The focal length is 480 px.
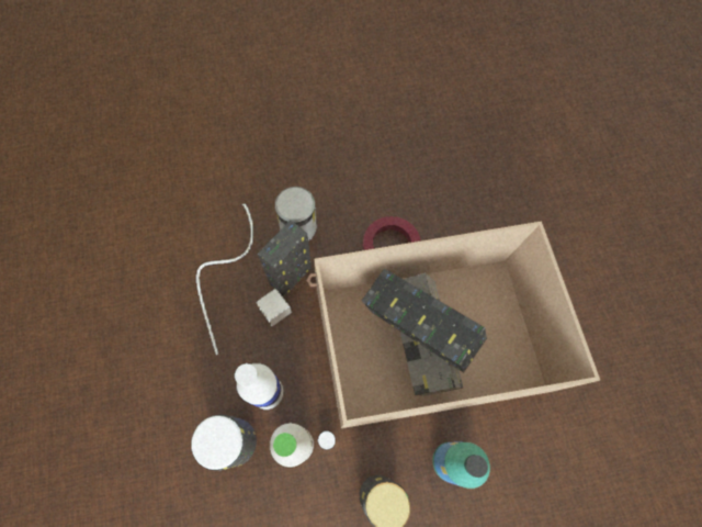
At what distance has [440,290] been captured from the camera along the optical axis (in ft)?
3.09

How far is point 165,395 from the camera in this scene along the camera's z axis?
2.790ft

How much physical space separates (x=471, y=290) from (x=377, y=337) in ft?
0.67

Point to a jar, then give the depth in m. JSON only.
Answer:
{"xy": [384, 502], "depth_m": 0.681}

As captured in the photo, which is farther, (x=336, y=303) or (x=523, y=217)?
(x=523, y=217)

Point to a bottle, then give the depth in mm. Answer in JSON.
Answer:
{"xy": [461, 463], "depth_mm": 713}

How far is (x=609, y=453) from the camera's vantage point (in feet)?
2.80

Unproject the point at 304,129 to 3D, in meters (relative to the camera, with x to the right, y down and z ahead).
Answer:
(-0.106, -0.302, 1.066)

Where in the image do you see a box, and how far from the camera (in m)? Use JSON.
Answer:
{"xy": [426, 320], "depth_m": 0.771}

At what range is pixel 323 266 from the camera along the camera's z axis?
800 millimetres

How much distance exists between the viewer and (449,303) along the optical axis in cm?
93.3

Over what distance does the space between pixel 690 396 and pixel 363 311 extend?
0.59 meters

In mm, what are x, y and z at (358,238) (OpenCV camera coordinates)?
(13, -50, 977)

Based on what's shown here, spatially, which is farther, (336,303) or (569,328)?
(336,303)

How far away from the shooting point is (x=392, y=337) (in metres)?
0.91

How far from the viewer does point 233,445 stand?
0.69 metres

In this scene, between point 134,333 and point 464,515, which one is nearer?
point 464,515

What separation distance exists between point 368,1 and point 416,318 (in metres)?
0.87

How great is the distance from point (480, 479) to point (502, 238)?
0.39 meters

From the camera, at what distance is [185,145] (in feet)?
3.41
